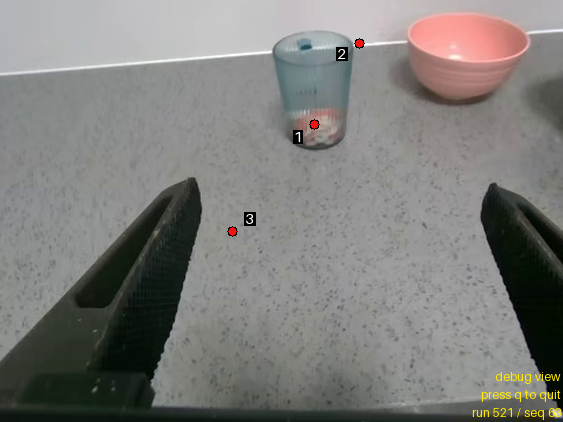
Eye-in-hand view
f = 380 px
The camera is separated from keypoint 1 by 42.1 cm.
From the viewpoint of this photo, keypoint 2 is 63.2 cm away.
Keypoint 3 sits 37.3 cm from the camera.
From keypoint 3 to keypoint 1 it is 15.1 cm.
